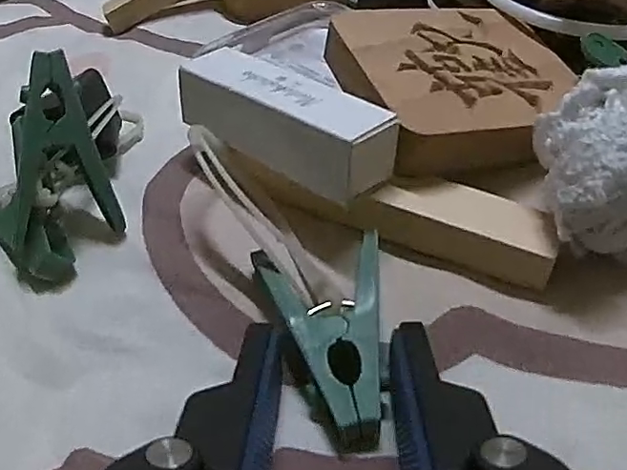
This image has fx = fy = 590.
Q1. Does the white carton at (323, 137) come in narrower than 1 cm? Reply YES or NO.
A1. NO

Q2. In the camera image, is the green clip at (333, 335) up or down from the white carton at (323, 137)?
A2. down

